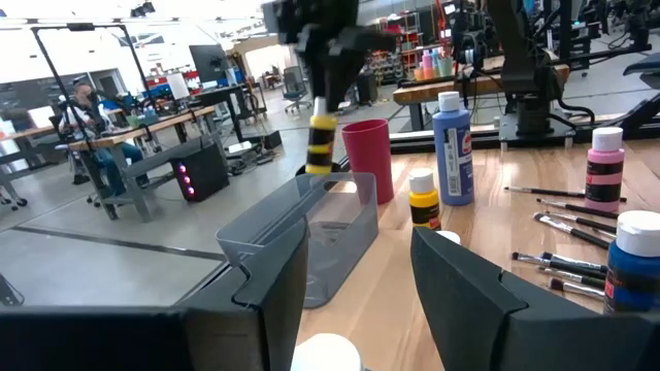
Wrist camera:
Seen from the wrist camera, the red cup seen at x=365, y=134 is offset from the fingertips by 3.9 cm to the right.
The distance from the fingertips to the white bottle cap seen at x=448, y=98 is 40.6 cm.
The small pink bottle seen at x=605, y=155 lies roughly 40.8 cm from the fingertips.
The remaining forward travel before the fingers are even with the red cup seen at x=365, y=134 is 41.0 cm.
